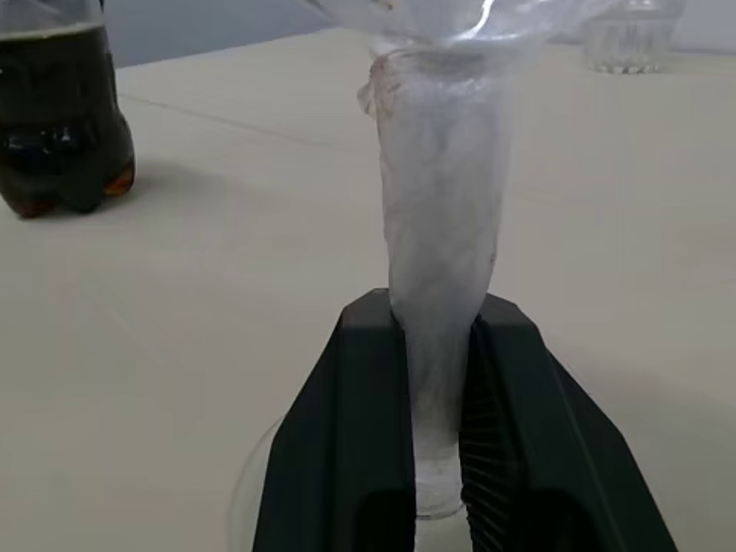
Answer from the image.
Under 20 cm from the camera, the spot at pixel (381, 64)?
Yes
Estimate the distance between the camera and the spot at pixel (92, 138). Give it in centimetres. Reply in plain English.
Looks like 27 cm.
How far back from the lens is the spot at pixel (483, 243)? Give it in centimetres. Reply in plain English.
Its depth is about 7 cm.
I want to know how far the spot at pixel (352, 375) is from the camera. Give it in centimetres. Reply in plain English.
7 cm from the camera.
depth of the spot at pixel (3, 29)
Give it in centimetres. Reply in plain English.
Approximately 24 cm.
Along the viewing direction, how far away is the spot at pixel (453, 90)? Give it in centimetres. Reply in plain English.
About 7 cm from the camera.
For this image, determine the depth of the spot at pixel (355, 331). Give it in centimetres. Reply in plain English.
Roughly 8 cm.
How far apart, point to point, are the spot at pixel (381, 64) and the spot at pixel (92, 138)? Give it in centimetres. Reply in plain English.
It's about 24 cm.
